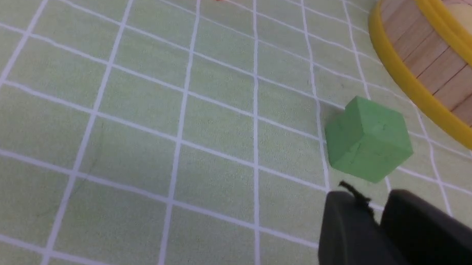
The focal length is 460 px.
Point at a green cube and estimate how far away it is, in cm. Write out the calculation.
Position in the image: (367, 139)
Edges: (326, 124), (408, 157)
Size in pixels = sqrt((408 - 326)^2 + (157 - 124)^2) = 88 px
Actual size ≈ 5.4 cm
Depth = focal length * actual size / size in pixels = 460 * 5.4 / 88 = 28.2 cm
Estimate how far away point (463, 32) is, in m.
0.348
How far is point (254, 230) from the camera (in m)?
0.239
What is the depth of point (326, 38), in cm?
39.9
